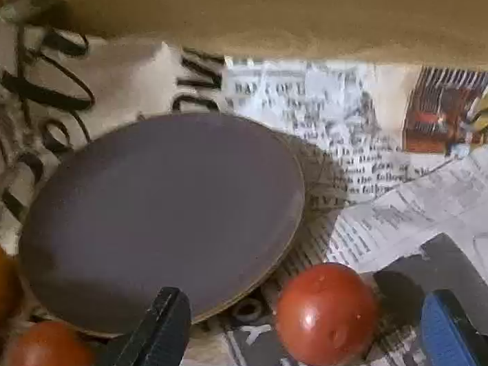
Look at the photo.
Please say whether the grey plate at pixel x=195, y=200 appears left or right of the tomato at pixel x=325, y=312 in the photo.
left

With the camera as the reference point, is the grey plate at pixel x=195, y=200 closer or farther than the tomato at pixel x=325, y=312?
farther

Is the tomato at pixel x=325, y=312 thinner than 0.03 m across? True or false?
false

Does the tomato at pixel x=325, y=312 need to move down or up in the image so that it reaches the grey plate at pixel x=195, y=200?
up

